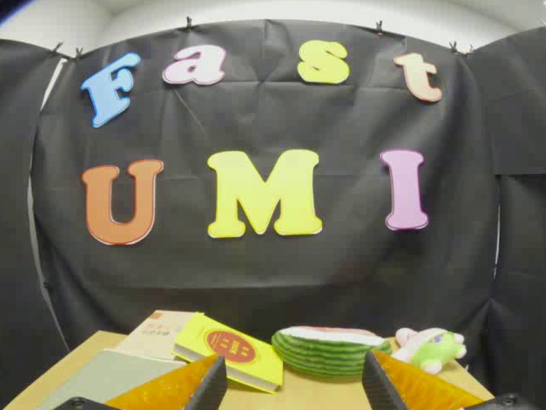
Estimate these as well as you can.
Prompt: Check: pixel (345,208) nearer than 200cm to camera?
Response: yes

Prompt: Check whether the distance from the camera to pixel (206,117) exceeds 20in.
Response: yes

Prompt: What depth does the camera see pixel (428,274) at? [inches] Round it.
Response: Its depth is about 33in.

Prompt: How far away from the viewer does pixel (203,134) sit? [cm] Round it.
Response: It's 89cm away.

